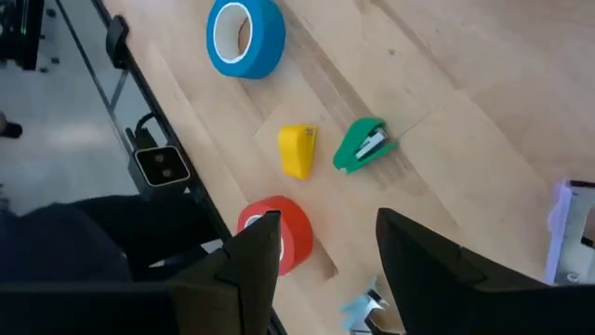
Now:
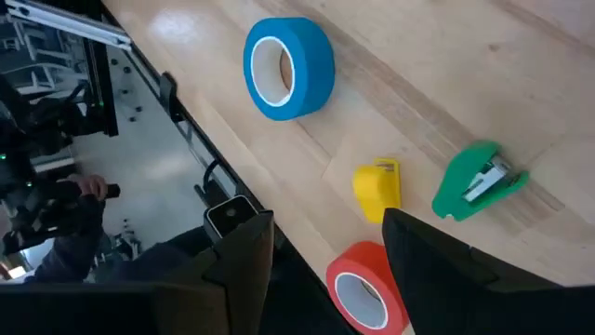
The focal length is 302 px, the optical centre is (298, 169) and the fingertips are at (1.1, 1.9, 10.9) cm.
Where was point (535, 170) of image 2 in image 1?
[403, 142]
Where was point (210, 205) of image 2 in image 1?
[139, 147]
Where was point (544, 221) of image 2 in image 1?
[401, 178]
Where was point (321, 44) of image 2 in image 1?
[277, 20]
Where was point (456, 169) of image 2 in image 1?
[353, 133]
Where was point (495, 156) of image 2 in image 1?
[380, 127]
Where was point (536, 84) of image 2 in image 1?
[411, 82]
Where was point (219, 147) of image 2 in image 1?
[160, 99]
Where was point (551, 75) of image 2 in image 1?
[420, 78]
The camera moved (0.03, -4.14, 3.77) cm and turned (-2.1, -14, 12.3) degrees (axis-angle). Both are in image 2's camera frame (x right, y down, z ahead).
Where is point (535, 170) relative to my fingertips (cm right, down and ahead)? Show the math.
Same point in image 1: (403, 142)
Lens distortion: small
With the camera's turn undone = (403, 142) rotated by (2.1, 14, -12.3) degrees = (485, 93)
Shift in y = 93 − 170 = -77 px
Pixels from centre = 93 − 169 = -76 px
Depth = (focal length × move down − pixels from centre × move ahead) ÷ shift = (302 × (-4.14) − (-76) × 3.77) ÷ (-77) = (-1250.28 − (-286.52)) ÷ (-77) = -963.76 ÷ (-77) = 12.5 cm
Right of the camera ≈ 10.0 cm
Down from the camera ≈ 0.0 cm
From the fingertips = (right, down, depth) − fingertips = (10.0, 0.0, 12.5) − (1.1, 1.9, 10.9) = (8.9, -1.9, 1.6) cm
Between the fingers? no
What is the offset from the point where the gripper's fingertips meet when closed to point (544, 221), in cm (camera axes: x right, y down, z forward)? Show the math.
Same point in image 1: (401, 178)
Lens distortion: small
With the camera's turn undone = (401, 178) rotated by (2.1, 14, -12.3) degrees = (491, 134)
Shift in y = 134 − 221 = -87 px
Pixels from centre = 134 − 169 = -35 px
Depth = (focal length × move down − pixels from centre × move ahead) ÷ shift = (302 × (-4.14) − (-35) × 3.77) ÷ (-87) = (-1250.28 − (-131.95)) ÷ (-87) = -1118.33 ÷ (-87) = 12.9 cm
Right of the camera = (x − centre x) × depth ÷ focal length = (544 − 298) × 12.9 ÷ 302 = 10.5 cm
Down from the camera = (y − centre y) × depth ÷ focal length = (221 − 169) × 12.9 ÷ 302 = 2.2 cm
From the fingertips = (right, down, depth) − fingertips = (10.5, 2.2, 12.9) − (1.1, 1.9, 10.9) = (9.4, 0.3, 2.0) cm
Between the fingers? no
